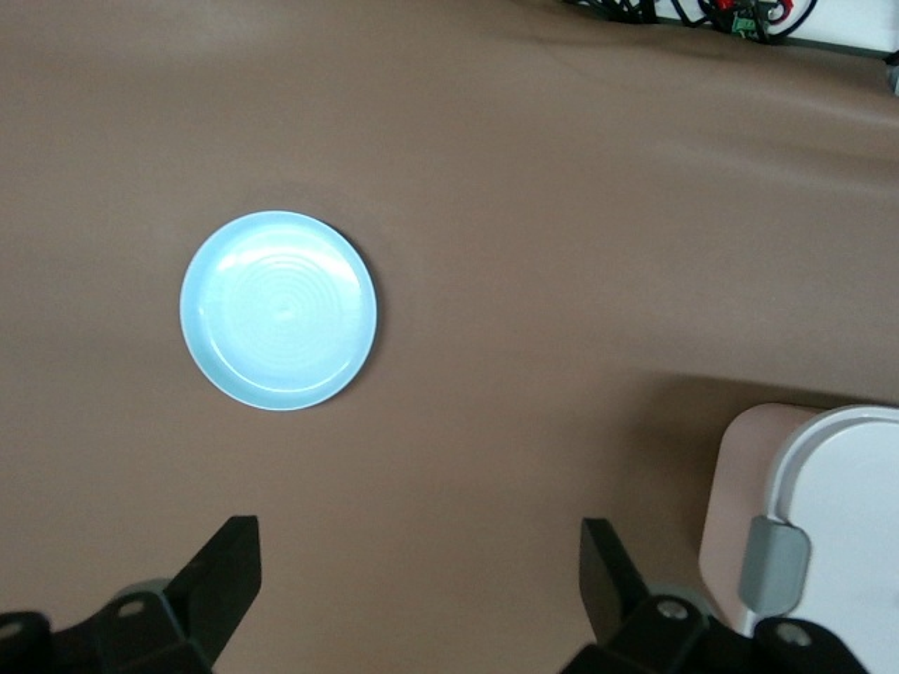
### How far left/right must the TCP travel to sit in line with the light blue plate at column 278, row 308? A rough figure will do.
left by 16 centimetres

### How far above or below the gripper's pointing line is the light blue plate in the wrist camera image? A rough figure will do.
up by 6 centimetres

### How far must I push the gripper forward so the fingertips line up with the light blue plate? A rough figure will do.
36 centimetres

